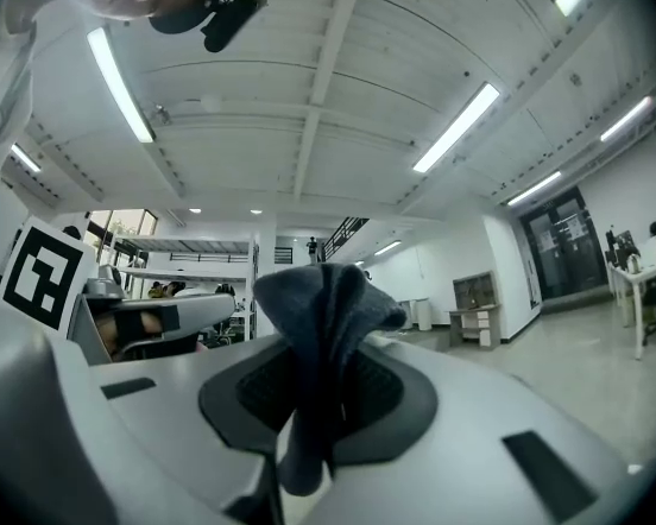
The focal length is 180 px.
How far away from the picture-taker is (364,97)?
1285 mm

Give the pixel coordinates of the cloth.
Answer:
(321,336)

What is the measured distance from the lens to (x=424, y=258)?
4186 millimetres

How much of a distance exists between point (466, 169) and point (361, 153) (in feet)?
5.990

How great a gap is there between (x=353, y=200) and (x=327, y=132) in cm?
151.5

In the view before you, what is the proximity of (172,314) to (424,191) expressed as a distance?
323.8 centimetres

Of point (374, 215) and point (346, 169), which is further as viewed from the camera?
point (374, 215)

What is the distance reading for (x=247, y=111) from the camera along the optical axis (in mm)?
1315

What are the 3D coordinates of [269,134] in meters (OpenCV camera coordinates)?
(-0.662, -1.422, 1.644)

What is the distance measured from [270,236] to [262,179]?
34.52 inches

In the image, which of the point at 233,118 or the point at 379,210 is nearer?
the point at 233,118

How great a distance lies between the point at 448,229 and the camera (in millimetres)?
3462

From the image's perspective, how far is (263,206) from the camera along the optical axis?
2.628 meters

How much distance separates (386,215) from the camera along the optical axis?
320.8 cm

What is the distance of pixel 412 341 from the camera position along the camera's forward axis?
9.747 feet

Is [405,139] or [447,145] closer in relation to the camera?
[447,145]

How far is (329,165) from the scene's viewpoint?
2224mm

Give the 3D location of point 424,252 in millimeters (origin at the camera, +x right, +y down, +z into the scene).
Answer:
(2428, -217, 4181)
